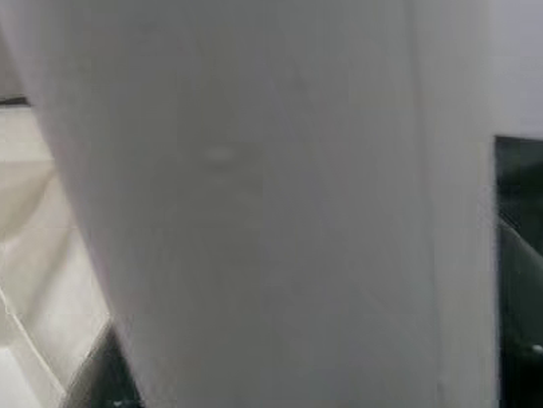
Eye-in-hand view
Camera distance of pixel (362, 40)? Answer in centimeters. Approximately 4.8 cm.
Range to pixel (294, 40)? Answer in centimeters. Approximately 4.7 cm.
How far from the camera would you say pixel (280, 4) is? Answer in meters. Approximately 0.046 m.
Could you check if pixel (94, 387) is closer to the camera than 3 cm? No.
